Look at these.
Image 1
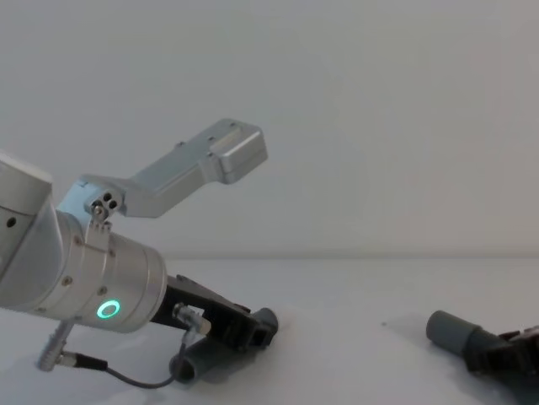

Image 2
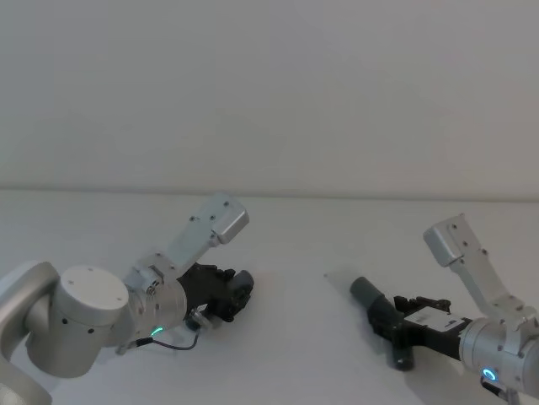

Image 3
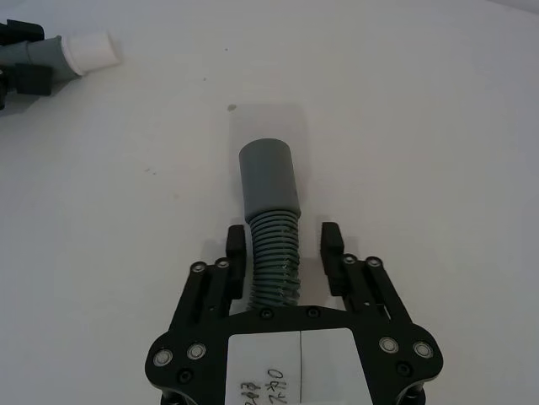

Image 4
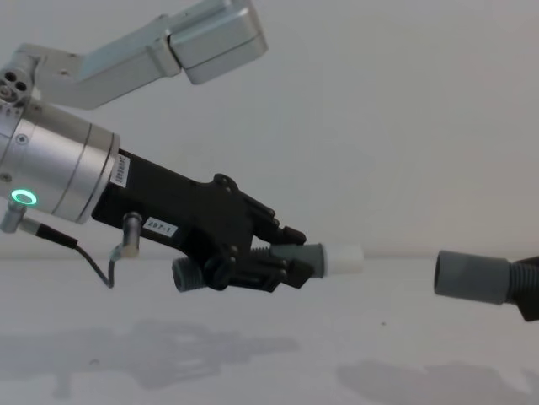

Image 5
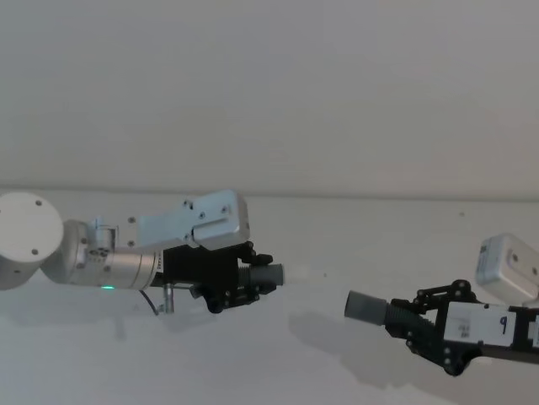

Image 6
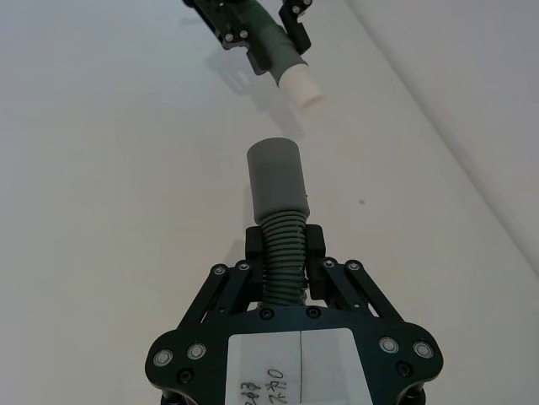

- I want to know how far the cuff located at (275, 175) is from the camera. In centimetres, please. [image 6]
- The depth is 16.9 cm.
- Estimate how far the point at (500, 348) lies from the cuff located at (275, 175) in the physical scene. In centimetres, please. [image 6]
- Around 24.3 cm, point to point.
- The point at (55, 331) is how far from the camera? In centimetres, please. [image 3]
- 15.2 cm or so.
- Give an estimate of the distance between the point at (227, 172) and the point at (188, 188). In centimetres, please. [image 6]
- Around 3.6 cm.
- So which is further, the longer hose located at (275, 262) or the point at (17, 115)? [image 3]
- The farther one is the point at (17, 115).
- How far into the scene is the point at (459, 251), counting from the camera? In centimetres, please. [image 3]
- Roughly 15.7 cm.
